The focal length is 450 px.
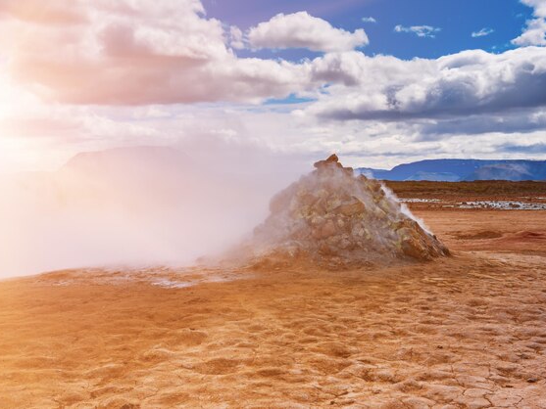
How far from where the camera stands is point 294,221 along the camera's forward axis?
1463 cm

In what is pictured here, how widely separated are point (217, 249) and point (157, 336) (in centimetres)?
821

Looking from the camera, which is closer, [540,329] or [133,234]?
[540,329]

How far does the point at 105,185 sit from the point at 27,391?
2741 centimetres

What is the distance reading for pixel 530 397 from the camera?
16.7 ft

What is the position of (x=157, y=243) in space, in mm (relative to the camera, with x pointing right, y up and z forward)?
(-4542, -1522, 17581)

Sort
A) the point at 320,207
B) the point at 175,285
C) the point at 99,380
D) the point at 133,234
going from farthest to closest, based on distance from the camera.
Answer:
the point at 133,234
the point at 320,207
the point at 175,285
the point at 99,380

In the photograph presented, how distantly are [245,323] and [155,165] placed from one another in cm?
3118

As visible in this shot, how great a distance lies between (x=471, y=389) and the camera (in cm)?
533

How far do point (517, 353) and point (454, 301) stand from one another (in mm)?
2947

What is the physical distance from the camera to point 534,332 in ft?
24.8

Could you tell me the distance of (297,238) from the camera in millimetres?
14128

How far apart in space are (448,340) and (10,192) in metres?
22.6

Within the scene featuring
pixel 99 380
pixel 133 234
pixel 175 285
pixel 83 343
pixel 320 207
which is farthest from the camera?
pixel 133 234

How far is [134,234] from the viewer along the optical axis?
18929 millimetres

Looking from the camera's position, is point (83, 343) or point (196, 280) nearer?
point (83, 343)

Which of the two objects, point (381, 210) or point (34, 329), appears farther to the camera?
point (381, 210)

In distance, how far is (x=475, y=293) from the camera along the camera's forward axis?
33.8 feet

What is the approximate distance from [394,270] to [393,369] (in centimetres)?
697

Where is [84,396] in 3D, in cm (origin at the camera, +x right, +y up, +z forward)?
(-219, -225, 520)

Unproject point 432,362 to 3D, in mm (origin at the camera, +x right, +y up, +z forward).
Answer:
(2186, -2167, 6207)

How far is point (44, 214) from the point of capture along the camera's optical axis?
2060cm

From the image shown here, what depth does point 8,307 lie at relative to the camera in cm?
918
